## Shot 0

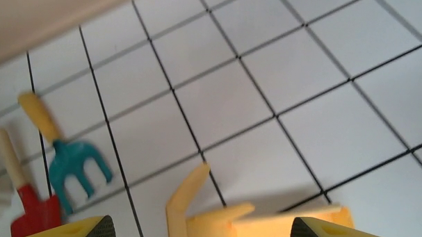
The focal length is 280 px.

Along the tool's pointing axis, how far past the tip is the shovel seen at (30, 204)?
Close to 19.2 centimetres.

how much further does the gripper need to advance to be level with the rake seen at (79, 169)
About 22.2 centimetres along the axis.

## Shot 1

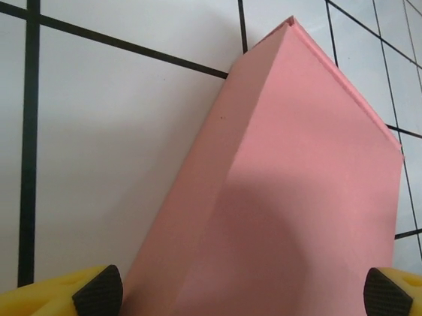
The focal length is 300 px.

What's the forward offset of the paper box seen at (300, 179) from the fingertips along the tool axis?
Something like 3.4 centimetres.

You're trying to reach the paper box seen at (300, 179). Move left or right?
Right, that's it.

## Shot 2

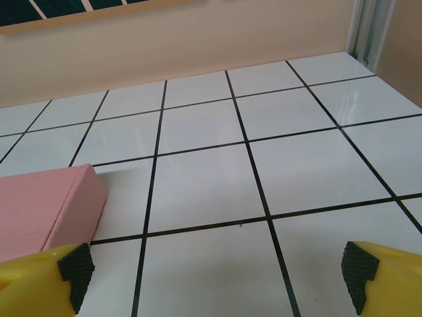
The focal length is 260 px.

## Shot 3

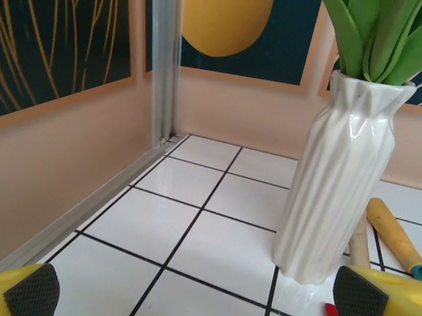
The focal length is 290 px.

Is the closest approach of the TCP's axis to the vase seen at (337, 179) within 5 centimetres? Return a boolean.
False

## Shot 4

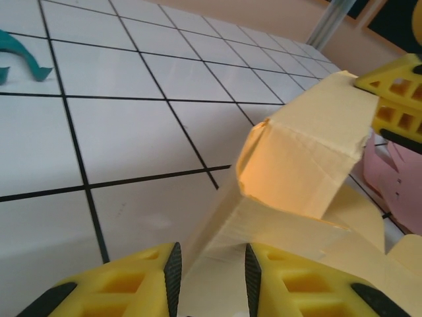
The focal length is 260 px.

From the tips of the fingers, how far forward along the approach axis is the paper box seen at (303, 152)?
It's 2.3 centimetres.

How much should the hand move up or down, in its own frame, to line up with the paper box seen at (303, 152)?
3.0 centimetres up in the tool frame.

